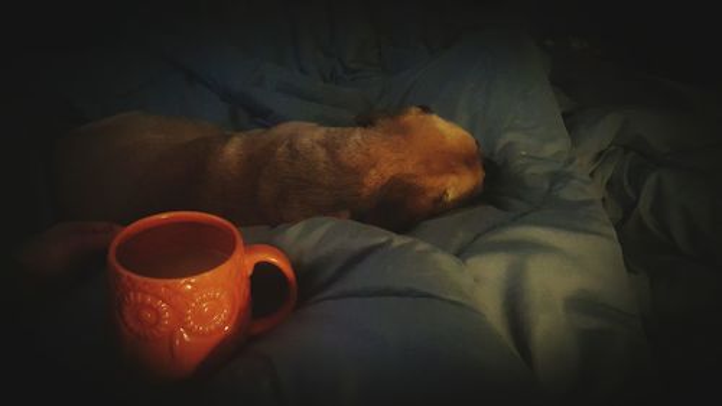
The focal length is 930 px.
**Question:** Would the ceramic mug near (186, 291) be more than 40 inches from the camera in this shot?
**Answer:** no

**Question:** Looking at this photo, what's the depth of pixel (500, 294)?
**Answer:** 74.8 centimeters

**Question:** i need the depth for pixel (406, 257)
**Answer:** 71.6 centimeters

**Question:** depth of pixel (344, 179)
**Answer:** 87.9 centimeters

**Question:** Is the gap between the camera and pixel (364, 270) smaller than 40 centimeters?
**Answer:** no

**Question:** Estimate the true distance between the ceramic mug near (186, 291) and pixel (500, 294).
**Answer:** 26.8 centimeters

